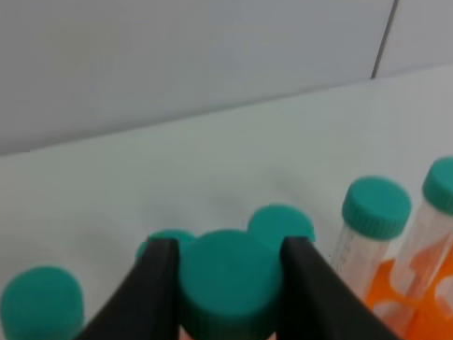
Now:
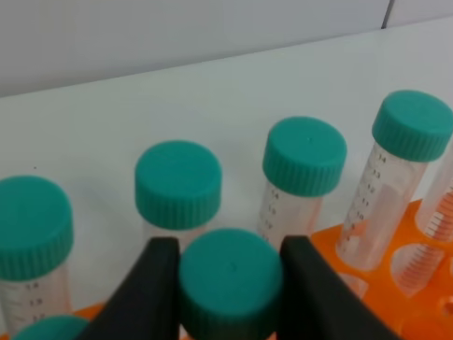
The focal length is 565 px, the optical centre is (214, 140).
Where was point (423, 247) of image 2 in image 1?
[395, 305]
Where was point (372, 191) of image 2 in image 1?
[344, 261]
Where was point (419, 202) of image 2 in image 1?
[393, 260]
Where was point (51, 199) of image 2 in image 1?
[66, 287]
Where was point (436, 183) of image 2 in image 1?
[405, 248]
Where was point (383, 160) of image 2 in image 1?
[351, 237]
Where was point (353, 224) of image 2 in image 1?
hidden
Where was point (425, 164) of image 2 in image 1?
[387, 241]
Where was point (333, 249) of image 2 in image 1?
hidden
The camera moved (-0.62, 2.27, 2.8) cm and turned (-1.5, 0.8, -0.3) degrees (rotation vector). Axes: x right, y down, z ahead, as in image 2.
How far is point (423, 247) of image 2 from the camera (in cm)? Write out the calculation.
Match in image 1: (395, 305)
Lens distortion: small
With the camera's turn undone = (395, 305) rotated by (1.5, -0.8, 0.3) degrees = (384, 289)
Disparity in y = 289 - 247 = 42 px
Pixels from centre = 289 - 140 = 149 px
Depth = (focal length · move down - pixels from centre · move ahead) / disparity = (565 · 2.27 - 149 · 2.8) / 42 = (1282.55 - 417.2) / 42 = 865.35 / 42 = 20.6 cm
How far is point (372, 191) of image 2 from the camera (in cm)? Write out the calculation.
Match in image 1: (344, 261)
Lens distortion: small
With the camera's turn undone = (344, 261) rotated by (1.5, -0.8, 0.3) degrees = (334, 246)
Disparity in y = 246 - 191 = 55 px
Pixels from centre = 246 - 140 = 106 px
Depth = (focal length · move down - pixels from centre · move ahead) / disparity = (565 · 2.27 - 106 · 2.8) / 55 = (1282.55 - 296.8) / 55 = 985.75 / 55 = 17.9 cm
